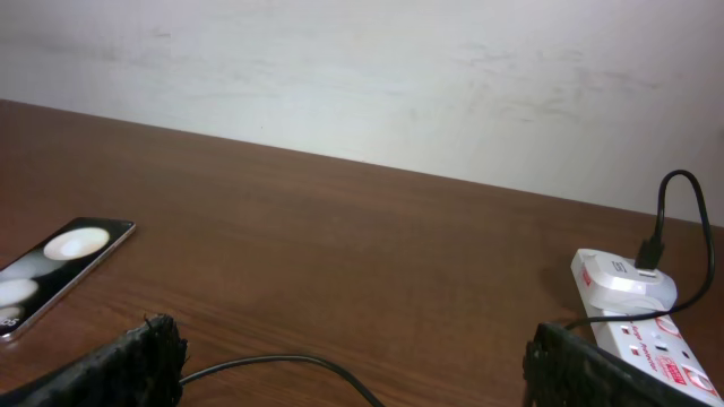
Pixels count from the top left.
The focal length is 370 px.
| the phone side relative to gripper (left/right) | Left. |
